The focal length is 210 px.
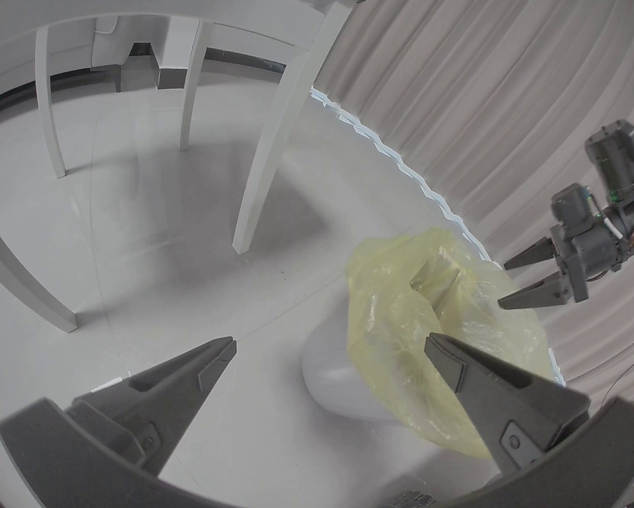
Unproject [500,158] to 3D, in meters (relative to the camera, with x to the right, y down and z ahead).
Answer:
(1.015, -0.513, 0.824)

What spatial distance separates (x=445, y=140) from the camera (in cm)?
101.4

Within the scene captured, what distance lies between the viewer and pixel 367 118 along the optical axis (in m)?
1.268

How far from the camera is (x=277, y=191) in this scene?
55.4 centimetres

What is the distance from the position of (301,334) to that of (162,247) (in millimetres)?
301

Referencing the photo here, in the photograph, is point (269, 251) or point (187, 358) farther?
point (269, 251)

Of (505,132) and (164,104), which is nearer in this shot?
(164,104)

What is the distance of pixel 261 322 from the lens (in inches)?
13.67

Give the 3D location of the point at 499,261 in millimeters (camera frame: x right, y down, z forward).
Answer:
(1117, 64, 1008)

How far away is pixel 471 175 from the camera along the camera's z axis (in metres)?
0.985

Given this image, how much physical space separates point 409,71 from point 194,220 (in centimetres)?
149.9

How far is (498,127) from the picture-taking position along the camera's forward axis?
0.766 m

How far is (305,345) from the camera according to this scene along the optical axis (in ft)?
1.171

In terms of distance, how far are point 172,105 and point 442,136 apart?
4.574ft

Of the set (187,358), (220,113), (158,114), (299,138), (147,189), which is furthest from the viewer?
(299,138)

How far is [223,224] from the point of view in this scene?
0.421m

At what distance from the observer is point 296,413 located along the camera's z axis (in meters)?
0.286

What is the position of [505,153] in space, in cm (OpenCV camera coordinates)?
(103.3, -53.2, 79.6)

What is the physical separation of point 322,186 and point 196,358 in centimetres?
65.4

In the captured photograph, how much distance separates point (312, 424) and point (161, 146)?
725 mm

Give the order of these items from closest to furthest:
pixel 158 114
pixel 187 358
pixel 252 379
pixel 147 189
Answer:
1. pixel 187 358
2. pixel 252 379
3. pixel 147 189
4. pixel 158 114

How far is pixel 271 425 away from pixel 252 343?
131mm

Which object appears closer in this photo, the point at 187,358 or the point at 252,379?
the point at 187,358
